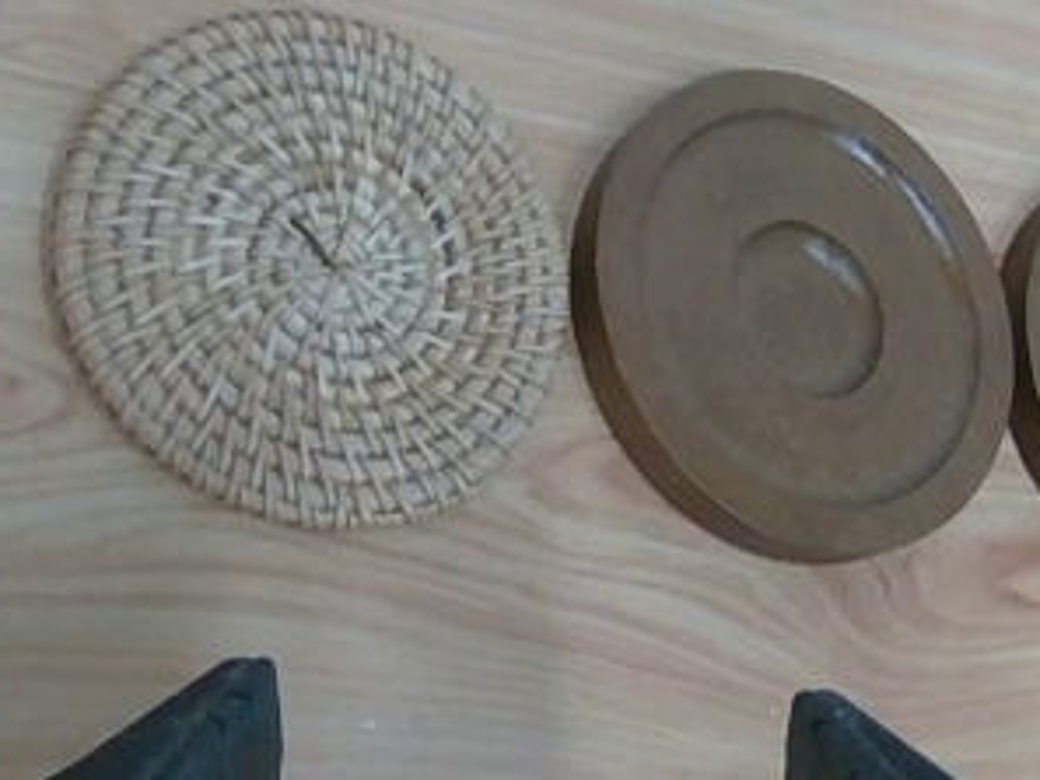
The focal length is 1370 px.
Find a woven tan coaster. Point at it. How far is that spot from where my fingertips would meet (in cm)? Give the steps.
Where the fingertips would meet: at (529, 711), depth ~ 14.9 cm
Woven tan coaster: at (309, 267), depth ~ 25.2 cm
Ahead = object depth - fingertip depth = 25.2 - 14.9 = 10.3 cm
Right of the fingertips ~ -4.1 cm
Down from the fingertips ~ -6.9 cm
Distance = sqrt(ahead**2 + right**2 + down**2) = sqrt(10.3**2 + (-4.1)**2 + (-6.9)**2) = 13.1 cm
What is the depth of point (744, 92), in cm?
29.7
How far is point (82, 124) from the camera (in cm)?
24.2
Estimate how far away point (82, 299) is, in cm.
23.2
